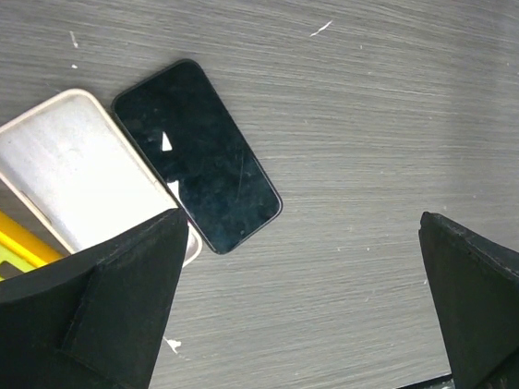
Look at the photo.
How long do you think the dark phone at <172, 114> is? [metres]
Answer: 0.146 meters
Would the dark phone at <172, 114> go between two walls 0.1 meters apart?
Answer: yes
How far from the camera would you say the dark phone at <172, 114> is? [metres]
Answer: 0.295 meters
